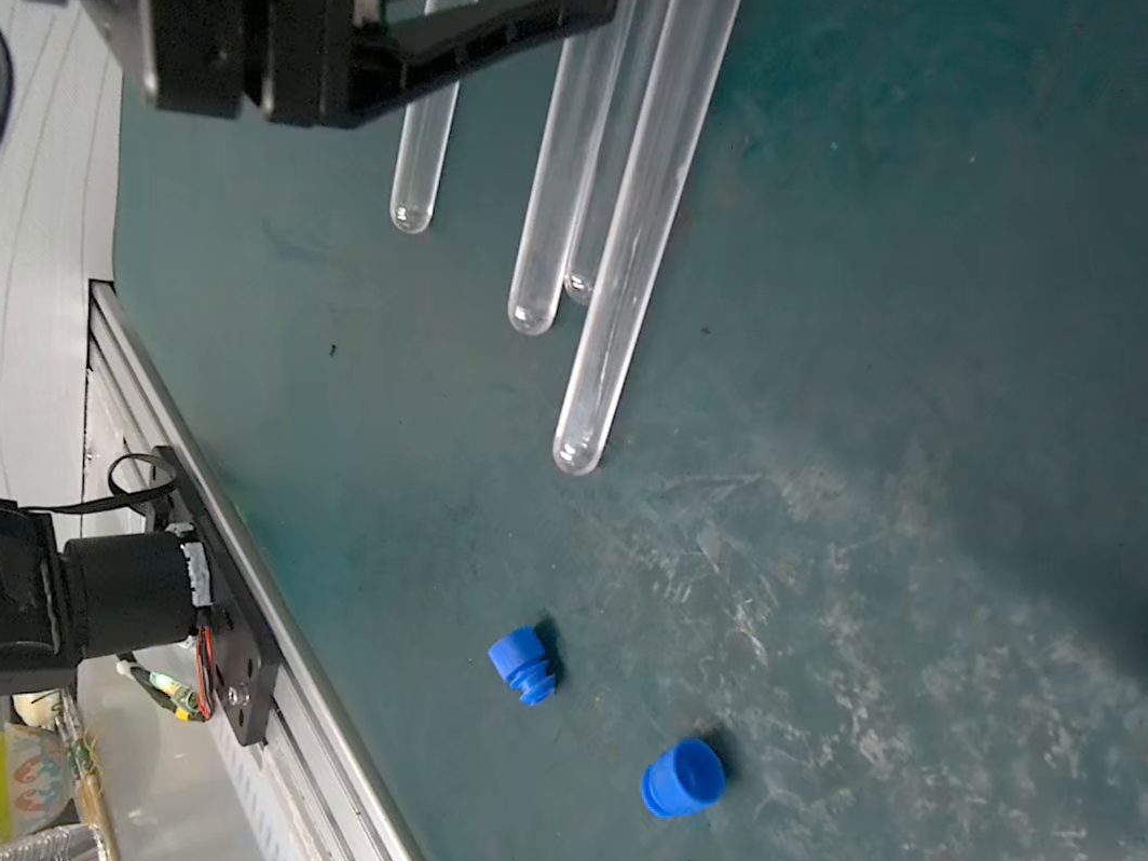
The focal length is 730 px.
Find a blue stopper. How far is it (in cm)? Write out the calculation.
Location: (687, 781)
Edges: (644, 800), (720, 762)
Span in the image = sqrt((720 - 644)**2 + (800 - 762)**2) = 85 px
Actual span ~ 2.1 cm
Depth = focal length * actual span / span in the image = 730 * 2.1 / 85 = 18.0 cm
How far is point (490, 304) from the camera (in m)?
0.24
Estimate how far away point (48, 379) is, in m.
0.58
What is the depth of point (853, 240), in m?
0.15
